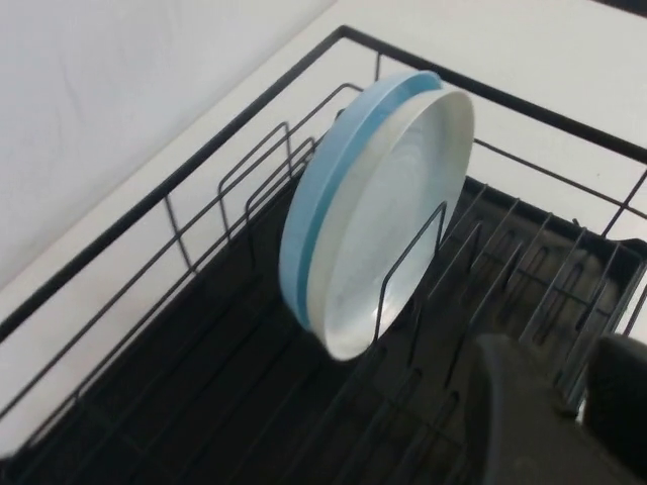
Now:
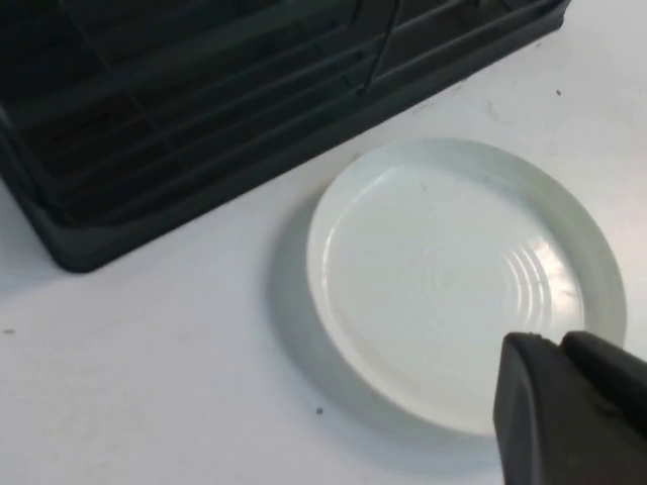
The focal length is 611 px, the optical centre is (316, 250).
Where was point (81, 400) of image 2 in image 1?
out of view
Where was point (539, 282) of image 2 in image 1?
out of view
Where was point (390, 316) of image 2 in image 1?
out of view
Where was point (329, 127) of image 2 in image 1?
out of view
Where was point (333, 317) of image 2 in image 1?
out of view
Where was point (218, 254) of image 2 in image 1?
out of view
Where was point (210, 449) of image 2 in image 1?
out of view
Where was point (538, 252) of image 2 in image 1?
out of view
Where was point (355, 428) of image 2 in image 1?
out of view
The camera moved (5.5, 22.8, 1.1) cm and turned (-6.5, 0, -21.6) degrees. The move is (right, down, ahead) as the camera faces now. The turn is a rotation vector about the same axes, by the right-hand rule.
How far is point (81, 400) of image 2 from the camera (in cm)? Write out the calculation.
Match in image 1: out of view, so can't triangulate
Depth ≈ 31.2 cm
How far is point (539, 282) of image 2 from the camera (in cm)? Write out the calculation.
Match in image 1: out of view, so can't triangulate
Depth ≈ 37.9 cm
